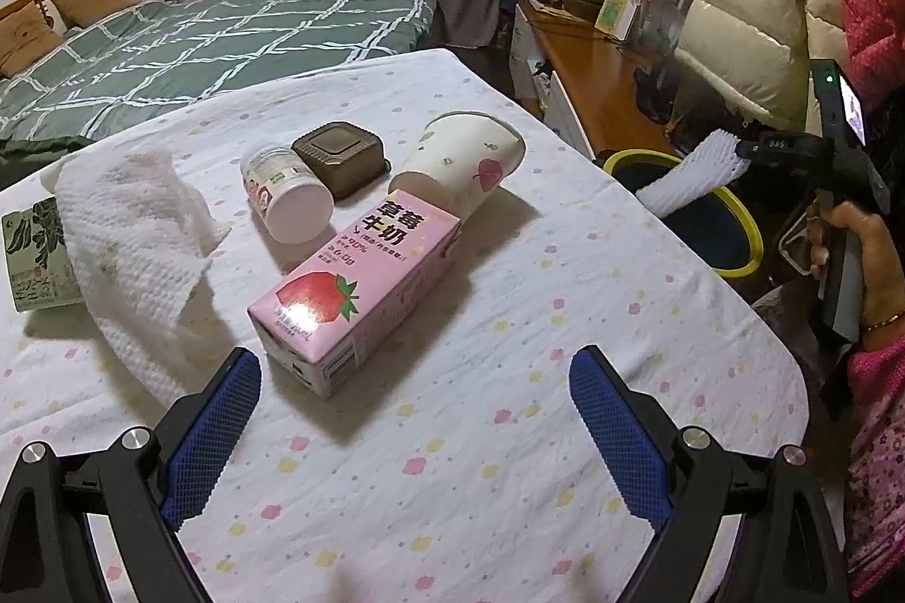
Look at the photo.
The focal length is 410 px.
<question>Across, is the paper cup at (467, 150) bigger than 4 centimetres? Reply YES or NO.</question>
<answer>YES</answer>
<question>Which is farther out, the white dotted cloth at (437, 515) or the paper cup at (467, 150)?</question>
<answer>paper cup</answer>
